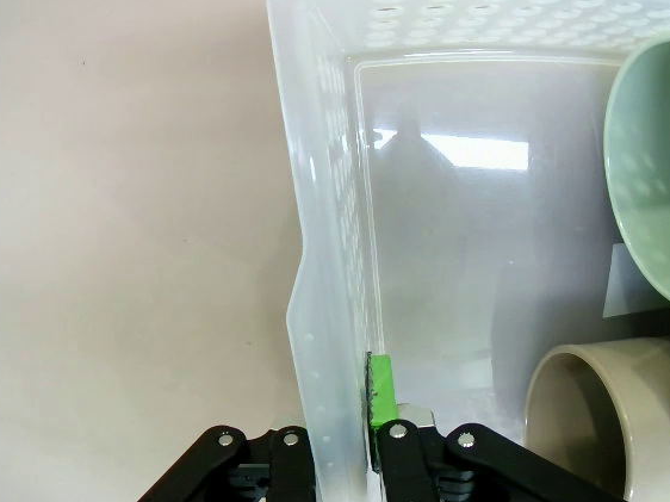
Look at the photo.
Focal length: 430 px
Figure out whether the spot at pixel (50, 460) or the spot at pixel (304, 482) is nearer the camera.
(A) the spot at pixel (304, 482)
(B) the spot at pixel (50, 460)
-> (A)
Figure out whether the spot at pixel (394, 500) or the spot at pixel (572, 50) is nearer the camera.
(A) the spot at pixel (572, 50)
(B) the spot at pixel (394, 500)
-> (B)
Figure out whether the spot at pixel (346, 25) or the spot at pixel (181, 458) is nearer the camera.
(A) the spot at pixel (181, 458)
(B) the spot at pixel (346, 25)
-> (A)
